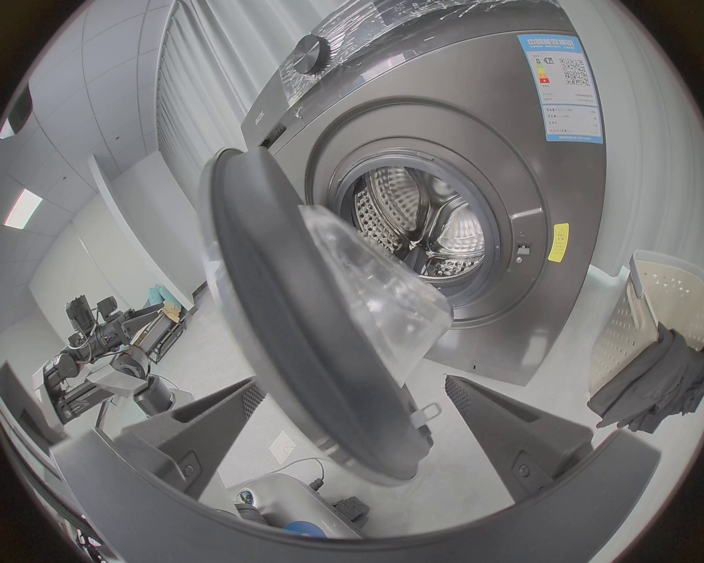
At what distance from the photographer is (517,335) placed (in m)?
0.283

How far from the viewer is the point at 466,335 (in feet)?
1.247

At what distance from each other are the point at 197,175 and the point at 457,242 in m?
2.857

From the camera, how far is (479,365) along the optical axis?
0.424 metres

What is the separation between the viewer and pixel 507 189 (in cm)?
16.9

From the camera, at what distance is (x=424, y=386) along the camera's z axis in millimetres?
542

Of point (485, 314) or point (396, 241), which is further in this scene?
point (396, 241)

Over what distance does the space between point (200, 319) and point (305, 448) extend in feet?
7.121

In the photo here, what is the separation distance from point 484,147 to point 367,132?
0.495ft

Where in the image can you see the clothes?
(652, 381)

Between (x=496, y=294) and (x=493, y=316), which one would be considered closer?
(x=496, y=294)

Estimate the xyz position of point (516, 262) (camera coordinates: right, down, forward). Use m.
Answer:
(0.229, -0.026, 0.215)

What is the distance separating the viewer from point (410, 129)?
0.188 metres

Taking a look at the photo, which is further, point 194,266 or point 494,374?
point 194,266

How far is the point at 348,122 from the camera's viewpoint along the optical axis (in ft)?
0.719

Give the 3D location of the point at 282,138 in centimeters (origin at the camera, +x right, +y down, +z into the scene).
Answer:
(-12.9, -26.6, 29.2)

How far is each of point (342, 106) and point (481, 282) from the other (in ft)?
1.094

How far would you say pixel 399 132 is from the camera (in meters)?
0.198

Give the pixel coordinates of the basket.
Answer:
[663, 293]
